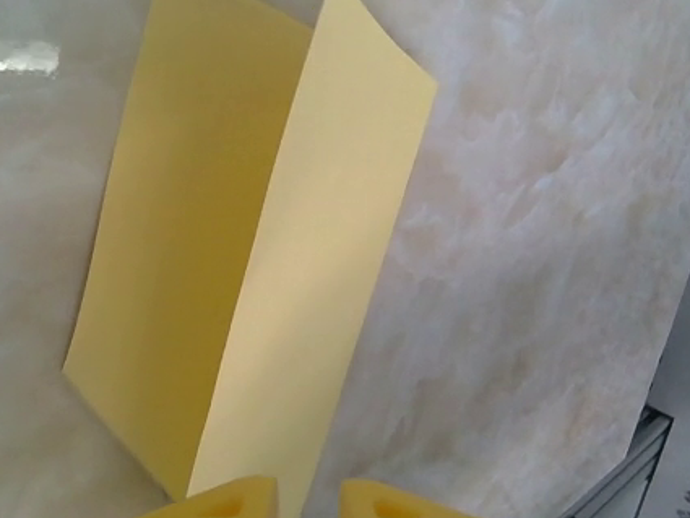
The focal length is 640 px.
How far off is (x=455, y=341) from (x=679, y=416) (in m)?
0.508

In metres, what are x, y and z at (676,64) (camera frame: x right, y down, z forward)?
(0.181, -0.107, 0.363)

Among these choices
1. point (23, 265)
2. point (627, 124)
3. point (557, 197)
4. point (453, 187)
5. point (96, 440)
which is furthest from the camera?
point (627, 124)

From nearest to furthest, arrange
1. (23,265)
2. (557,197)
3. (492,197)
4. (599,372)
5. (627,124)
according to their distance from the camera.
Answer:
(23,265) < (492,197) < (557,197) < (627,124) < (599,372)

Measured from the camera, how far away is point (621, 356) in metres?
0.473

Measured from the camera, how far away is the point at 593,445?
0.499 metres

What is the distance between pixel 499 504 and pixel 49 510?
306 mm

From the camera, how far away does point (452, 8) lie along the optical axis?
0.208 metres

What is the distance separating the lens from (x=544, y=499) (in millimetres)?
460

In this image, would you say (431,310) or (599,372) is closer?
(431,310)

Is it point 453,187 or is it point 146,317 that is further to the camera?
point 453,187

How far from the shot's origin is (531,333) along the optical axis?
0.341 metres

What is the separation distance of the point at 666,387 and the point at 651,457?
2.98 inches

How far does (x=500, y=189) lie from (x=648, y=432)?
48.7 cm

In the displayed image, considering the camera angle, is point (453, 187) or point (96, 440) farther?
point (453, 187)

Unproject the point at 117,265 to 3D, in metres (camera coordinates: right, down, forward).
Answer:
(-0.050, 0.001, 0.138)

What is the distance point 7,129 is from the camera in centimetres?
12.1

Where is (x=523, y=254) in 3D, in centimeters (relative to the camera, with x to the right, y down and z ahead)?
(8.3, -0.2, 30.4)

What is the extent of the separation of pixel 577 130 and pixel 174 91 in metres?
0.224

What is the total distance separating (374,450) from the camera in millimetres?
264

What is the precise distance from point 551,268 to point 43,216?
262 mm

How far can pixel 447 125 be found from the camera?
22.6 cm

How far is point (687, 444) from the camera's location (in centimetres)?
67.3
